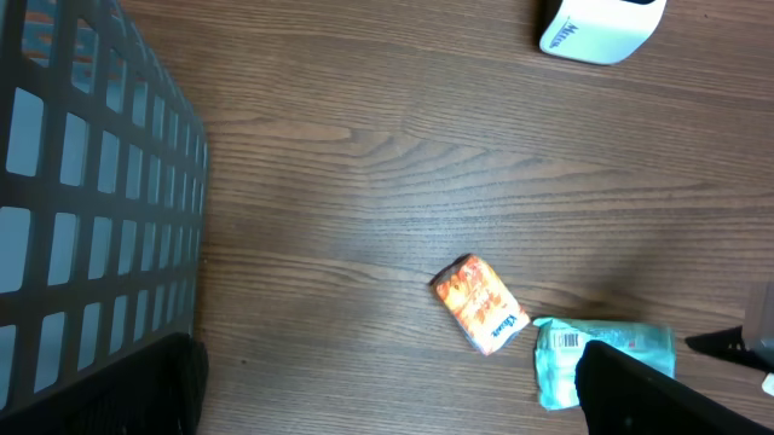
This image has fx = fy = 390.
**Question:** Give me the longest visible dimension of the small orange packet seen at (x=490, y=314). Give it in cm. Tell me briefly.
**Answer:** Maybe 8.2 centimetres.

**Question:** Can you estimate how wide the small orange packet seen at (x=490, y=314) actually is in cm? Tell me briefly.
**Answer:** Approximately 5.1 centimetres.

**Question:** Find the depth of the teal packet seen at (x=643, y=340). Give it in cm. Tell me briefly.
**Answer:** 34.5 centimetres.

